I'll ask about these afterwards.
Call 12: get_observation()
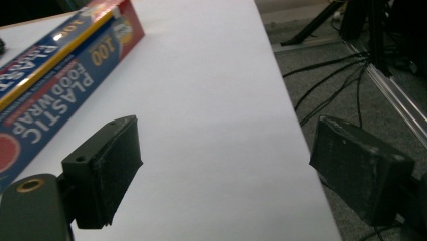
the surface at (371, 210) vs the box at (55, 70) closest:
the surface at (371, 210)
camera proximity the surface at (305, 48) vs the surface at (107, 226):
the surface at (107, 226)
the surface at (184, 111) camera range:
19.6 cm
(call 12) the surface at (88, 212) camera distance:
6.5 cm
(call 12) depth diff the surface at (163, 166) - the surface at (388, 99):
-77.9 cm
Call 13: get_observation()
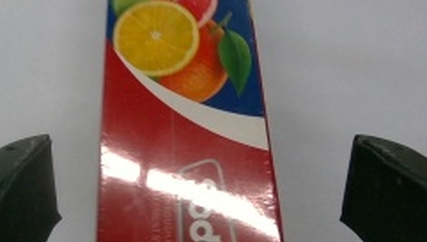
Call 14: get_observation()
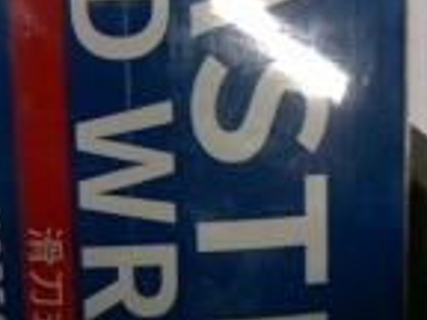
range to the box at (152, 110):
6.9 cm
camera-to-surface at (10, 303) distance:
7.1 cm
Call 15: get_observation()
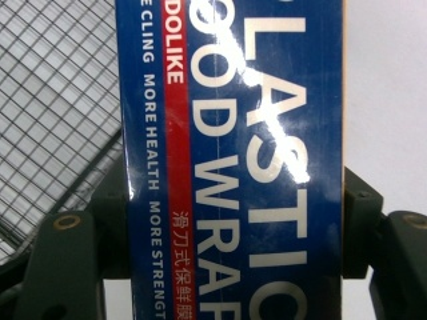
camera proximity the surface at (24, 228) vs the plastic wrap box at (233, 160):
the plastic wrap box at (233, 160)
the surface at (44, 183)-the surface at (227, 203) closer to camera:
the surface at (227, 203)
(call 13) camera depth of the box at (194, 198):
11.0 cm
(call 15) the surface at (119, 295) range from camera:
23.1 cm
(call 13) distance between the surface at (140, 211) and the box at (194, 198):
1.6 cm
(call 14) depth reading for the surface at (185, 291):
7.4 cm
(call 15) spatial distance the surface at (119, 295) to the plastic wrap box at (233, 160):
20.9 cm
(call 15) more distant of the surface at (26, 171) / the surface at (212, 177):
the surface at (26, 171)
